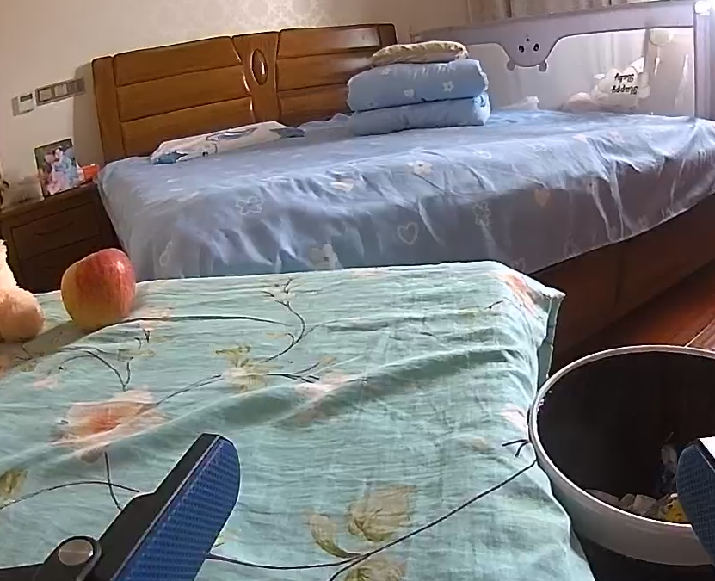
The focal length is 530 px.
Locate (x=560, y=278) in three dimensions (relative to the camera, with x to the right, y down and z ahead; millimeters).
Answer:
(420, -25, 1044)

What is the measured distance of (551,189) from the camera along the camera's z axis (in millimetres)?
950

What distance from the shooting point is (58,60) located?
216.5cm

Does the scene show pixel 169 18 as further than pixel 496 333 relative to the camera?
Yes

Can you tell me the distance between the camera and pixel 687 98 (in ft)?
5.13

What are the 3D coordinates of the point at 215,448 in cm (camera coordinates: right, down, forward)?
(-3.1, 3.4, 10.8)

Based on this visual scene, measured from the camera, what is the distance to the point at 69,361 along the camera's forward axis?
0.47 meters

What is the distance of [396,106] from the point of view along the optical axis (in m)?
1.89

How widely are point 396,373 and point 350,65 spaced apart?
2843 mm

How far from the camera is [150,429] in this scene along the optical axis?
0.34m

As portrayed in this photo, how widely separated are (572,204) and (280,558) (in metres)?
0.94

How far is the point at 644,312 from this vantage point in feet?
4.45

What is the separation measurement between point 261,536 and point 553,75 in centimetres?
236.3

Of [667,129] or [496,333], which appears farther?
[667,129]

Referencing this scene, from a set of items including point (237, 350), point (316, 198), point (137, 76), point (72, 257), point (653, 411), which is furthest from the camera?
point (137, 76)

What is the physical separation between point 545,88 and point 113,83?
207.4cm

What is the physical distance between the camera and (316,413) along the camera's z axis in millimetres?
339
